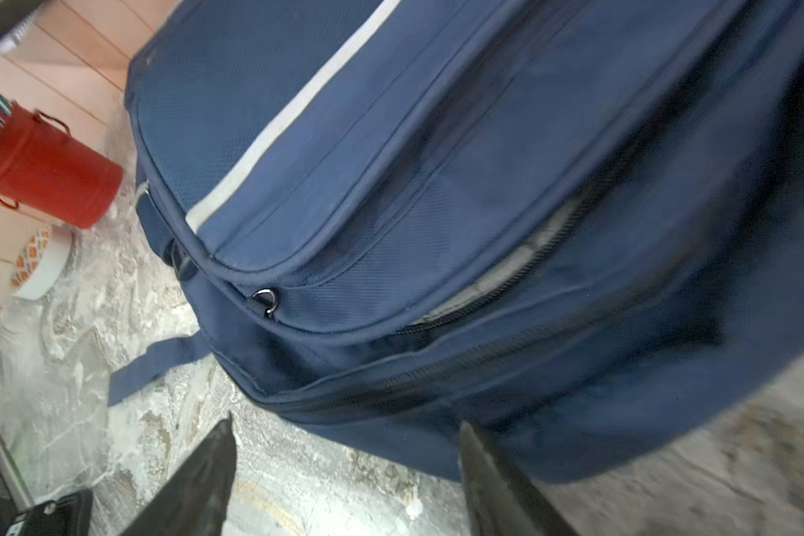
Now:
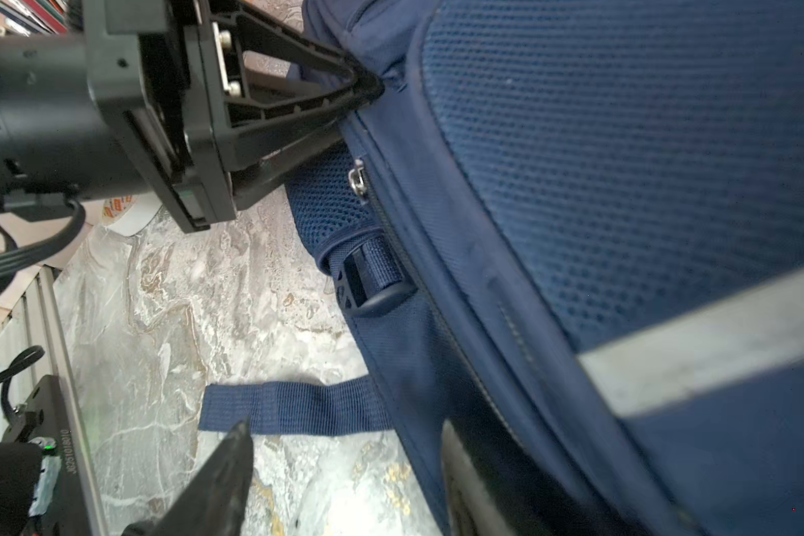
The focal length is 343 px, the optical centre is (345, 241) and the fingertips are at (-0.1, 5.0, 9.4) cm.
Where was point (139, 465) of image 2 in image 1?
[64, 459]
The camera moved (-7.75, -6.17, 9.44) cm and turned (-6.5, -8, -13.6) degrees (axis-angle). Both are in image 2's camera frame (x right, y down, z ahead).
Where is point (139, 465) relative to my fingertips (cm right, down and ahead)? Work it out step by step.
Same point in image 1: (64, 459)
Lens distortion: small
Without the rotation = (64, 459) rotated by (6.5, 8, 13.6) degrees = (115, 335)
Disparity in y = 335 - 465 = -130 px
Pixels from centre = 335 - 241 = 94 px
Depth = (focal length · move down - pixels from centre · move ahead) / disparity = (343 · (-6.17) - 94 · 9.44) / (-130) = (-2116.31 - 887.36) / (-130) = -3003.67 / (-130) = 23.1 cm
Right of the camera ≈ -13.8 cm
Down from the camera ≈ 14.1 cm
Offset = (right, down, depth) - fingertips = (-13.8, 14.1, 23.1) - (-0.1, 5.0, 9.4) = (-13.7, 9.1, 13.7) cm
Is that point where the fingertips would close? no
